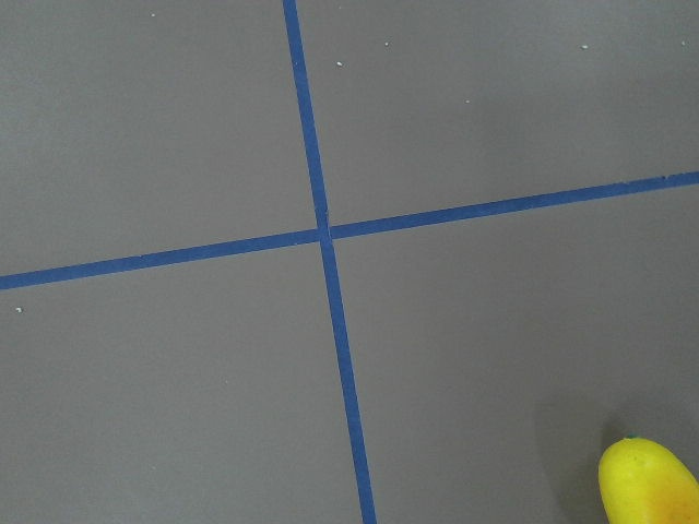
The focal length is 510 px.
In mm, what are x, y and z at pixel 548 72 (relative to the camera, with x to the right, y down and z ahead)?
(154, -148, 392)

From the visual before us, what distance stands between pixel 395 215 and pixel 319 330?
0.343ft

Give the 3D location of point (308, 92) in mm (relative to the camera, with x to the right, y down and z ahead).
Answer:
(-31, -131, 387)

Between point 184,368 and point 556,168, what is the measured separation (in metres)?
0.32

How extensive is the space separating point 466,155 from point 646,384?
0.22 m

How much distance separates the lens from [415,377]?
0.38m

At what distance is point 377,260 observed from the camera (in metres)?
0.39

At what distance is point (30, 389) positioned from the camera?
37.6 centimetres

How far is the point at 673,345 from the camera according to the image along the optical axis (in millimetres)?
389

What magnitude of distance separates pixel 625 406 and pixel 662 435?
0.120ft

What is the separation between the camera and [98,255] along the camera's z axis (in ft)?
1.25

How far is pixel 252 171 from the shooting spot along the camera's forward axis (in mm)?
384

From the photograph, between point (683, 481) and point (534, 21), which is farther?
point (534, 21)

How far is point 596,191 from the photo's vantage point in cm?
39.1

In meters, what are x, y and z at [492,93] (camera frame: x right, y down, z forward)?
(0.110, -0.132, 0.391)

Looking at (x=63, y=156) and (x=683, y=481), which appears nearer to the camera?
(x=683, y=481)

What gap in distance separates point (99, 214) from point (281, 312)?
15.5 cm

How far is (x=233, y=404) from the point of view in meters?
0.38

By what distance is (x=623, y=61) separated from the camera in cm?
39.4

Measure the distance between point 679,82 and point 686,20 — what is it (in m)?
0.05
